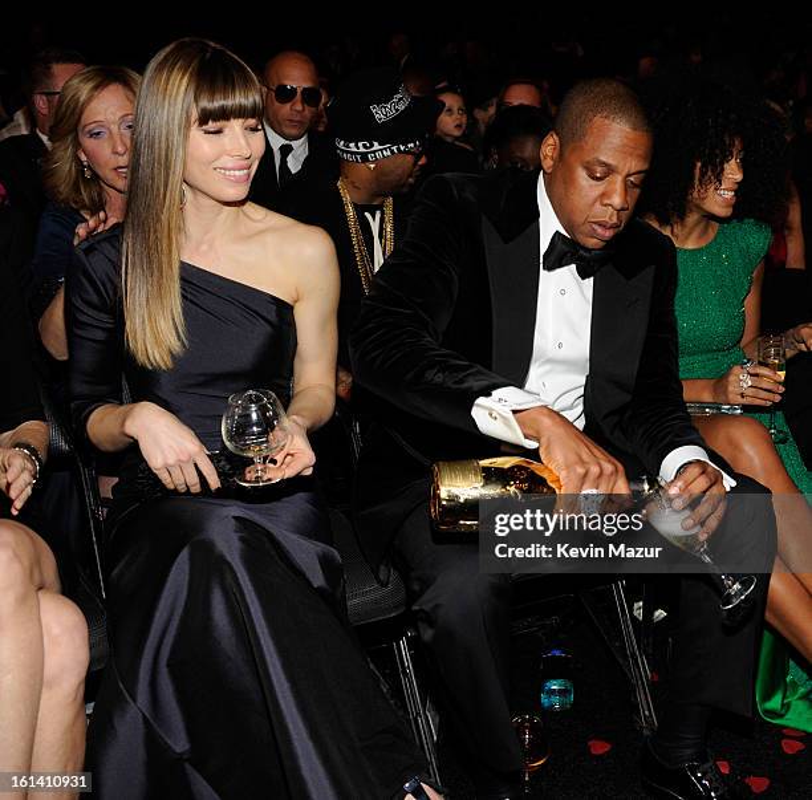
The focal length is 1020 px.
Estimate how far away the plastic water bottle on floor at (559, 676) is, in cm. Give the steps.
Endpoints: (556, 647), (556, 712)
True size ≈ 19.4 cm
Apparent size = 712 − 647 = 65 px
Distance from the camera = focal length × true size ÷ apparent size = 1020 × 19.4 ÷ 65 = 304.4 cm
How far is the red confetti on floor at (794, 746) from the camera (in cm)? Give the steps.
Endpoints: (780, 742), (804, 750)
True size ≈ 6.7 cm
Apparent size = √((804 − 780)² + (750 − 742)²) = 25 px
Distance from the camera = focal length × true size ÷ apparent size = 1020 × 6.7 ÷ 25 = 273.4 cm
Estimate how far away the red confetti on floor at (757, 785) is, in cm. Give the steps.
Endpoints: (745, 782), (770, 782)
True size ≈ 6.3 cm
Apparent size = 770 − 745 = 25 px
Distance from the camera = focal length × true size ÷ apparent size = 1020 × 6.3 ÷ 25 = 257.0 cm
